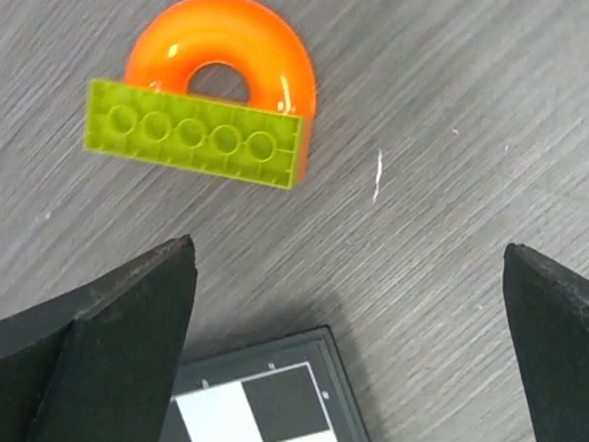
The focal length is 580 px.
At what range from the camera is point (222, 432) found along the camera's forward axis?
295 mm

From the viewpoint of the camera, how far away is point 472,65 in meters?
0.251

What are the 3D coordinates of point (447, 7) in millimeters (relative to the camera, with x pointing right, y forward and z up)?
(69, 249, 97)

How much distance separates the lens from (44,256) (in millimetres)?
323

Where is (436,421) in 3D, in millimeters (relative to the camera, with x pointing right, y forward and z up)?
(73, 290, -101)

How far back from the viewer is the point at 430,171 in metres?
0.266

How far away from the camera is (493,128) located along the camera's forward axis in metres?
0.255

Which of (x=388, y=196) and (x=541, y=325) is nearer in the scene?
(x=541, y=325)

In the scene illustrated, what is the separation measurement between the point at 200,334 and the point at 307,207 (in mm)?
90

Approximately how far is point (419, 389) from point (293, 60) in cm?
17.2

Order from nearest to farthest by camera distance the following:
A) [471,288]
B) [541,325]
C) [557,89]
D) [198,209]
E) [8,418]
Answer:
[8,418]
[541,325]
[557,89]
[471,288]
[198,209]

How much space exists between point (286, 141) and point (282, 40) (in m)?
0.047

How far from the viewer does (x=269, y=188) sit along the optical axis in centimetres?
28.6

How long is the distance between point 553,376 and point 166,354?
0.082 metres

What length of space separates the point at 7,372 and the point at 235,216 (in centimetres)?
21.9

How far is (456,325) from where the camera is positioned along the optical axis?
0.278 metres

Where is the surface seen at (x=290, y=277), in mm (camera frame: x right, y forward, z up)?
(-1, 293, -28)

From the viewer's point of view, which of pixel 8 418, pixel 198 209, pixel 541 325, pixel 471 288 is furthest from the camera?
pixel 198 209

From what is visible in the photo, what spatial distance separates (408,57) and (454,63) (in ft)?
0.068

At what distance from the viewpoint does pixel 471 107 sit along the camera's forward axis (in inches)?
10.05

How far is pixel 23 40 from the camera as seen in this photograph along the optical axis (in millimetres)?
301

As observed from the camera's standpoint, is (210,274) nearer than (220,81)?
No

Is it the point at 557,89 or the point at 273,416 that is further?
the point at 273,416
